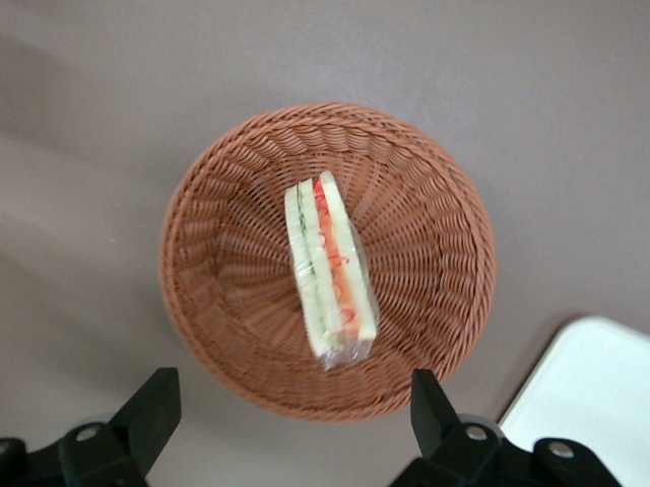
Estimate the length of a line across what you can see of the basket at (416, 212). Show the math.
Actual size: about 28.9 cm
Edges: (192, 350), (462, 172)
Apparent size = sqrt((462 - 192)^2 + (350 - 172)^2) = 323 px
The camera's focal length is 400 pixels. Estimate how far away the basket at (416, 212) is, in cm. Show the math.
Distance = focal length * actual size / apparent size = 400 * 28.9 / 323 = 35.8 cm
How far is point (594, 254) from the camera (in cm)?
38.0
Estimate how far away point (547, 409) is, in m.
0.423
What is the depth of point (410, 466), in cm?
8.5
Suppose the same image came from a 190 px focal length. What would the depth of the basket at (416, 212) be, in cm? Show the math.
Distance = focal length * actual size / apparent size = 190 * 28.9 / 323 = 17.0 cm
